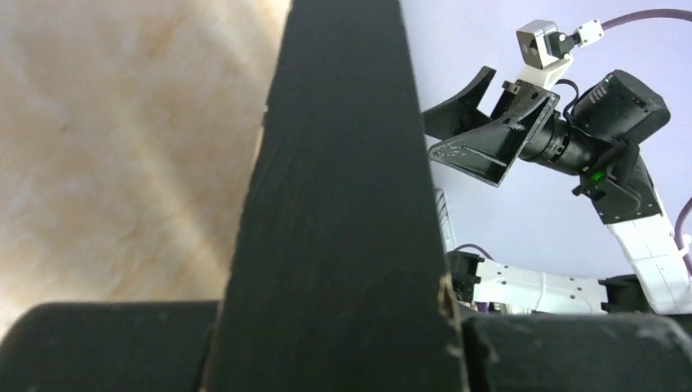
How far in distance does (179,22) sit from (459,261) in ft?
1.778

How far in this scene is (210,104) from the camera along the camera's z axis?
1.180 feet

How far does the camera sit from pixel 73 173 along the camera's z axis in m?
0.260

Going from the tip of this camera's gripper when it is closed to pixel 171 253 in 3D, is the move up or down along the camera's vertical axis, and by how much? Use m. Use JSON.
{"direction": "down", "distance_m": 0.033}

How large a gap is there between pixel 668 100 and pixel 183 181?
0.806m

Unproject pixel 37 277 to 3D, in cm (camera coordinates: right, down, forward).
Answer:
(-21.7, 5.6, 24.0)

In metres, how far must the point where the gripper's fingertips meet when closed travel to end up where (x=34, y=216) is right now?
0.237

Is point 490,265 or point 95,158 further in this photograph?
point 490,265

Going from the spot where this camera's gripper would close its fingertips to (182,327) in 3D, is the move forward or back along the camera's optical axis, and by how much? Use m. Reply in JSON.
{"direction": "back", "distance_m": 0.117}

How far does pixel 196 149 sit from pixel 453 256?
48.1 cm

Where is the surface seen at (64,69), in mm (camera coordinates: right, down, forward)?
(-213, -94, 258)

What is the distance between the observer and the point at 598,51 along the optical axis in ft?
2.117

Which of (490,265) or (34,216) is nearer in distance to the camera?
(34,216)

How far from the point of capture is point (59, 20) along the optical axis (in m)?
0.256

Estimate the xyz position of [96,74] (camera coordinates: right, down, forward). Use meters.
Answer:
(-0.201, -0.096, 0.275)

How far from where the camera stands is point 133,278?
292 millimetres

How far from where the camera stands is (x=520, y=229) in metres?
0.887

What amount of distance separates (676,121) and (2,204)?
3.045 feet

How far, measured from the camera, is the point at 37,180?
24.2 centimetres

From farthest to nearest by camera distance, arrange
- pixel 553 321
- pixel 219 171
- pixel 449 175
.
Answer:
pixel 449 175, pixel 219 171, pixel 553 321

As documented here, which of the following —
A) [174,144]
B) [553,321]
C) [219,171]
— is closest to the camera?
[553,321]

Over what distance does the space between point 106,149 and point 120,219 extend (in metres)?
0.057

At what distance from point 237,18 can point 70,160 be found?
0.233 metres

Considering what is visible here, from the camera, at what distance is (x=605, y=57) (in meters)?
0.644

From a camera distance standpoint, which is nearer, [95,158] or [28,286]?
[28,286]

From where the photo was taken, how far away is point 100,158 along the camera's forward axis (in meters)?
0.274

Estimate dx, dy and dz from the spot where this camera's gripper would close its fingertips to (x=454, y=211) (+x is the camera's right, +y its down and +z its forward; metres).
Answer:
(0.277, 0.022, 0.805)
